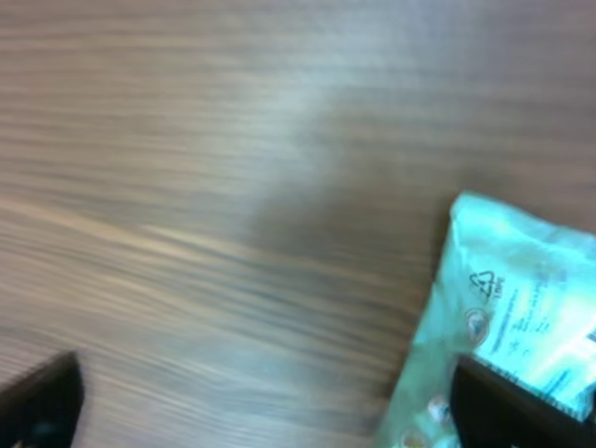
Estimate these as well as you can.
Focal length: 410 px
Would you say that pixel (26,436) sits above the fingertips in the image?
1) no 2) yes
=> 1) no
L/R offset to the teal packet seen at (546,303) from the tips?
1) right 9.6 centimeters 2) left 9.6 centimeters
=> 1) right 9.6 centimeters
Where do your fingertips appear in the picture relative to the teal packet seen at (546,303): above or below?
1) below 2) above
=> 1) below
